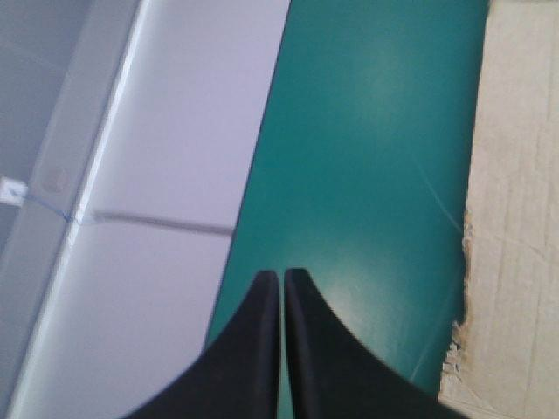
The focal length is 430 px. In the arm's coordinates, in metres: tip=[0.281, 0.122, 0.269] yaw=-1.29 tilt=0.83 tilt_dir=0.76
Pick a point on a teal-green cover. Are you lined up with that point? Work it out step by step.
Teal-green cover: pixel (354, 200)
Going straight down, the gripper lands at: (417, 322)
Error right in the image ~ -0.033 m
Error up in the image ~ 0.090 m
Image right, in the arm's axes = (cos(yaw), sin(yaw)) = (cos(-1.29), sin(-1.29)) = (0.277, -0.961)
Image up, in the arm's axes = (-sin(yaw), cos(yaw)) = (0.961, 0.277)
Move = error right * image right + error up * image up = -0.033 * (0.277, -0.961) + 0.090 * (0.961, 0.277) = (0.077, 0.057) m
Target = tip + move = (0.281, 0.122) + (0.077, 0.057) = (0.358, 0.179) m
Length of the move = sqrt(0.077**2 + 0.057**2) = 0.096 m
Lined up (within 0.02 m)? 0.096 >= 0.02, so no
